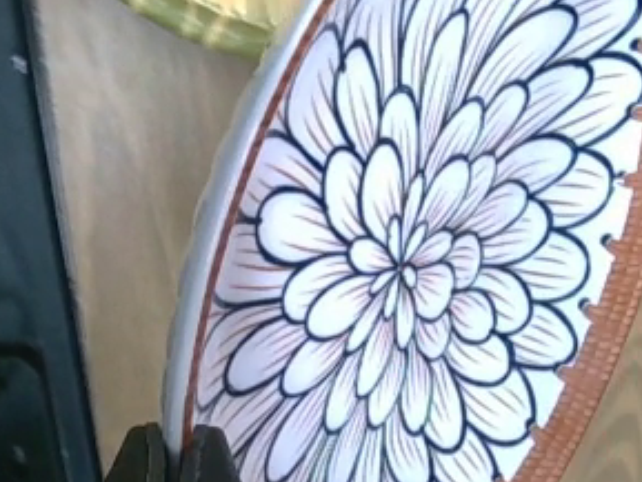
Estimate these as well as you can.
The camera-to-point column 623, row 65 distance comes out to 23.9 centimetres.
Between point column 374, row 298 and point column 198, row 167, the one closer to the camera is point column 374, row 298.
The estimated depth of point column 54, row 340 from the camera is 29.1 centimetres.
